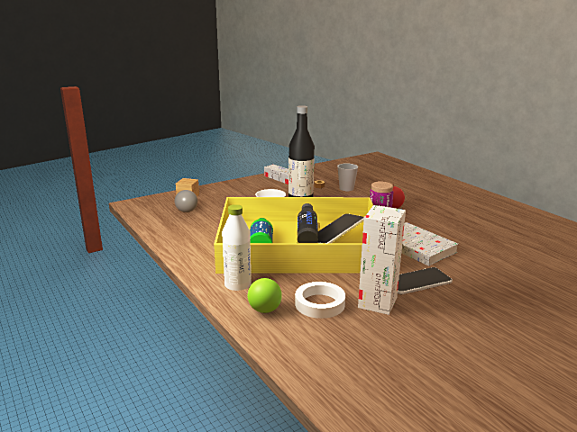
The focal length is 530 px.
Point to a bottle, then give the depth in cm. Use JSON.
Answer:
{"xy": [261, 231], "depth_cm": 129.5}

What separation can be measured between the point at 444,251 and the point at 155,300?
4.952ft

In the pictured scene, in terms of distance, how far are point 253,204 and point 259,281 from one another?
0.451 m

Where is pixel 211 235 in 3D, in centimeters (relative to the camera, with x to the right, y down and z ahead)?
(-20.6, 5.2, 142.1)

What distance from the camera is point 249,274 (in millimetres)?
1164

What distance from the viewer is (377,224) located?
3.318 ft

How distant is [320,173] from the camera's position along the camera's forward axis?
6.279 feet

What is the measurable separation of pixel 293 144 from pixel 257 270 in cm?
46.2

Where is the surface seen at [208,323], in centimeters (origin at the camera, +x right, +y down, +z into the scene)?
(-33.5, 45.3, 223.7)

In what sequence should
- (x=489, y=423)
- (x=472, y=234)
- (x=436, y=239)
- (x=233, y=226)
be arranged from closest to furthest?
(x=489, y=423)
(x=233, y=226)
(x=436, y=239)
(x=472, y=234)

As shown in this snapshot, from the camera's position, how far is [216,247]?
120.5cm

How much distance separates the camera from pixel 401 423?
803mm

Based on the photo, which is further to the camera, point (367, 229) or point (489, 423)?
point (367, 229)

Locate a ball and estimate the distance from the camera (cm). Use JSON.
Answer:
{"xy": [264, 295], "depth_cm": 104.2}

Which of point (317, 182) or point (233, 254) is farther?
point (317, 182)

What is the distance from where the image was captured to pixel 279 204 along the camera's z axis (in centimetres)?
148.4

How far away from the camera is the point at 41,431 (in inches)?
66.66

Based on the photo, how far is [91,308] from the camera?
7.685 feet

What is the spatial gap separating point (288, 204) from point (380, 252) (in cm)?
49.8

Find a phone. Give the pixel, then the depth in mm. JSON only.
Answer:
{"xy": [338, 228], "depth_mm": 1337}
